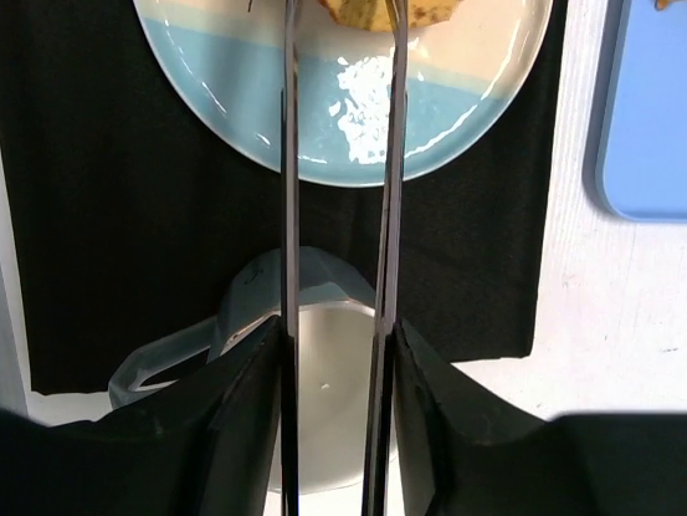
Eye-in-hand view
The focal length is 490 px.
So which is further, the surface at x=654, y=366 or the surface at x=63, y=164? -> surface at x=654, y=366
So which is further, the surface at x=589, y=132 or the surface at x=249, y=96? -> surface at x=589, y=132
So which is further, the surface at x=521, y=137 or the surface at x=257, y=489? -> surface at x=521, y=137
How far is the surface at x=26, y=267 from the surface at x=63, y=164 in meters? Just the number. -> 0.056
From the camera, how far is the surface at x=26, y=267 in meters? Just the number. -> 0.249
